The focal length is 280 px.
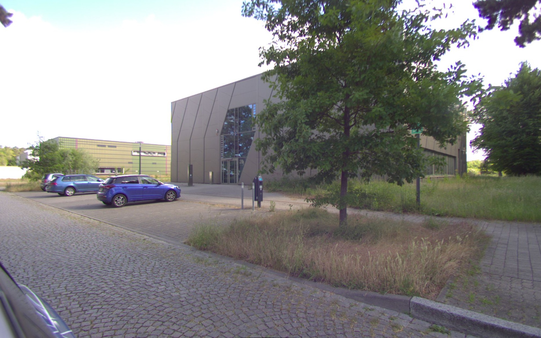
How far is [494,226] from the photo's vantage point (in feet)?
24.9

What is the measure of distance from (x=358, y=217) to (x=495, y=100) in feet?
17.0

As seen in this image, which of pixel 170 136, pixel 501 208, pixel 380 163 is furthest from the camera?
pixel 170 136

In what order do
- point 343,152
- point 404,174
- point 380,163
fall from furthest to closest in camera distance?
point 404,174 → point 380,163 → point 343,152

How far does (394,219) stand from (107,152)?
3402 inches

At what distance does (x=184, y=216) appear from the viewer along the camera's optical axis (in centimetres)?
1037

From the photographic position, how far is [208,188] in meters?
24.6

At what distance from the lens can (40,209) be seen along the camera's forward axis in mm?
12423

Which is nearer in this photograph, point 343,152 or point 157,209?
point 343,152

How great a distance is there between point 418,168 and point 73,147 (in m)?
86.1

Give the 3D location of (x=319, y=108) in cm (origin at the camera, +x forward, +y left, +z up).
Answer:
(495, -95, 102)

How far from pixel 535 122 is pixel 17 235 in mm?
52136

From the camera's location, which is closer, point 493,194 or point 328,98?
point 328,98

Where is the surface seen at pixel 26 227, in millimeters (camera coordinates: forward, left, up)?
(7978, 6813, -1631)

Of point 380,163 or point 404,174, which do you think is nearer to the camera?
point 380,163

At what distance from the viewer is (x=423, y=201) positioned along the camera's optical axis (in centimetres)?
1045

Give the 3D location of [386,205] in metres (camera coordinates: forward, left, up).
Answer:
(10.79, -4.60, -1.39)

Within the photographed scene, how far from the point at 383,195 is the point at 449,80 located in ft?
25.0

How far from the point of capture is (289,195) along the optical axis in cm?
1642

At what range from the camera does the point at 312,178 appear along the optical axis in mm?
6157

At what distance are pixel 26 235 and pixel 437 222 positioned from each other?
10.2m

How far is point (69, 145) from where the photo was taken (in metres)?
72.7

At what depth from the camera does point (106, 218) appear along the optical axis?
33.6 ft
